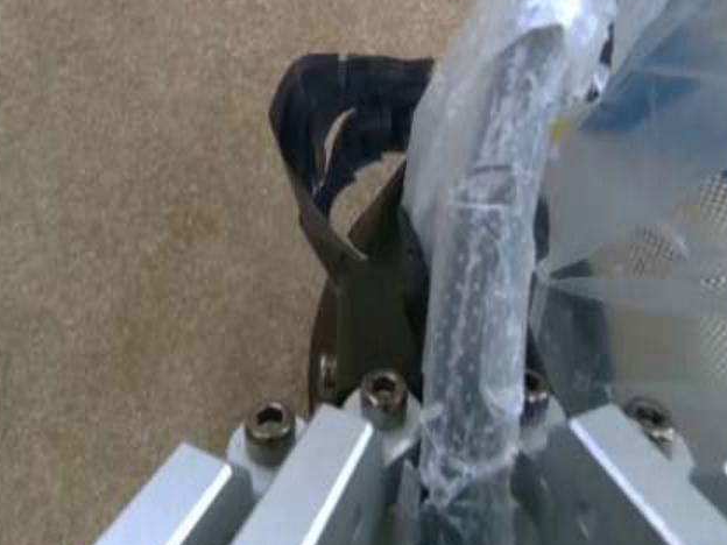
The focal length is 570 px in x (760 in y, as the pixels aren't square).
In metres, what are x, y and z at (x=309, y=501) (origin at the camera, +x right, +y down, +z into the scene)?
(-0.007, 0.023, 0.077)

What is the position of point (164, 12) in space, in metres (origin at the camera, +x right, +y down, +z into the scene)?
(-0.140, -0.137, 0.394)

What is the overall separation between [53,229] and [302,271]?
154 mm

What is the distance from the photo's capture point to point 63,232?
340mm

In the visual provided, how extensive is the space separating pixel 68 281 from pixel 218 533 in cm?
29.9

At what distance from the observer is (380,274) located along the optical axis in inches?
4.98

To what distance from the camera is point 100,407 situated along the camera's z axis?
1.075 ft

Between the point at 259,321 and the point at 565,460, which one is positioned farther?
the point at 259,321

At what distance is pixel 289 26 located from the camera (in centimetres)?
42.4

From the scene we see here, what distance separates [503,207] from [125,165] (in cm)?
32.5

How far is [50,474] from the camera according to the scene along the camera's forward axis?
31.5 centimetres

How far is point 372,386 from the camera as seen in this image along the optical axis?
0.103 m

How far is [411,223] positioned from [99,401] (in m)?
0.265

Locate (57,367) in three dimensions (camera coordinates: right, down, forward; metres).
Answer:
(-0.176, 0.041, 0.325)

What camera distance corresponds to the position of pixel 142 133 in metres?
0.369

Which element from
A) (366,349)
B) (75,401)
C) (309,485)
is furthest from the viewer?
(75,401)

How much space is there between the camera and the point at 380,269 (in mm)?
127

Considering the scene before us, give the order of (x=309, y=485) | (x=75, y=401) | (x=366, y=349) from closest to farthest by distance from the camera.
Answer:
(x=309, y=485) < (x=366, y=349) < (x=75, y=401)

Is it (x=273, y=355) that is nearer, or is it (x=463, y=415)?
(x=463, y=415)

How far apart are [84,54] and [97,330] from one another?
140mm

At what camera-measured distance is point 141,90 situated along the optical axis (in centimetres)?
37.6

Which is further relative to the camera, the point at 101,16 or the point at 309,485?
the point at 101,16

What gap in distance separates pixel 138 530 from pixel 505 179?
0.217 feet
